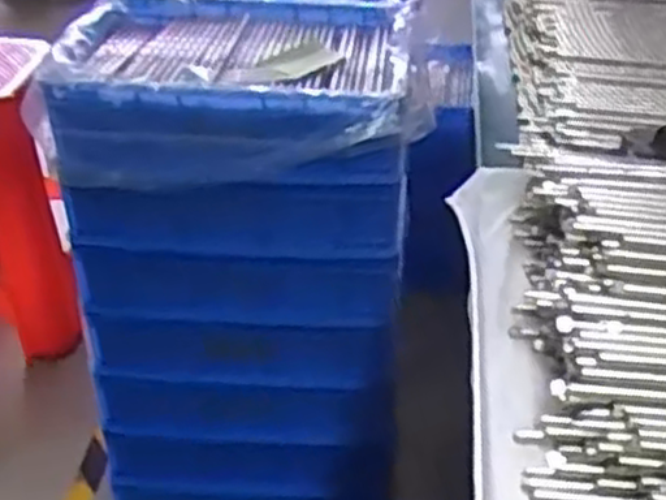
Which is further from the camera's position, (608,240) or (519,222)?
(519,222)

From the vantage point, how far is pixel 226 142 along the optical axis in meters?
1.093

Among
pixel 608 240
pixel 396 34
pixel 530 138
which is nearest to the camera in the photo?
pixel 608 240

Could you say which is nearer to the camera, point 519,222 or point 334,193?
point 519,222

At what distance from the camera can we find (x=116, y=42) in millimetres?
1243

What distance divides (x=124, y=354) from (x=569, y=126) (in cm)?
69.8

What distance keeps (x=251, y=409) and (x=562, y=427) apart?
31.75 inches

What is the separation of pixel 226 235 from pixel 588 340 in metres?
0.654

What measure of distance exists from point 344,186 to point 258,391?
0.346 metres

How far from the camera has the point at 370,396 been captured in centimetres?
130.8

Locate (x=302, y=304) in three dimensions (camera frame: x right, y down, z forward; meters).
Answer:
(-0.038, 0.067, 1.219)

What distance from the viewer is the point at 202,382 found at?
1.321m

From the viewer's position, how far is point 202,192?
1134mm

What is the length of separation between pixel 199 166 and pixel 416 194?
0.668m

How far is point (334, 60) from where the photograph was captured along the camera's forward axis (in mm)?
1184

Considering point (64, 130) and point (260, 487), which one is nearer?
point (64, 130)

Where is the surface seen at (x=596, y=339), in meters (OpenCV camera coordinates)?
(0.162, 0.055, 0.584)

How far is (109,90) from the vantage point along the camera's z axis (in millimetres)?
1112

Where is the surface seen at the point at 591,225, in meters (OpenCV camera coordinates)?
(0.180, -0.017, 0.658)

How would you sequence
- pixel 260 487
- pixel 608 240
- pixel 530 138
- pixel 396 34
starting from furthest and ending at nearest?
1. pixel 260 487
2. pixel 396 34
3. pixel 530 138
4. pixel 608 240

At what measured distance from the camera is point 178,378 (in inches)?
51.89

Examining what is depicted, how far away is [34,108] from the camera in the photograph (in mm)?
1157

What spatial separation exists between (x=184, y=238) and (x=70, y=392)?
0.737 metres
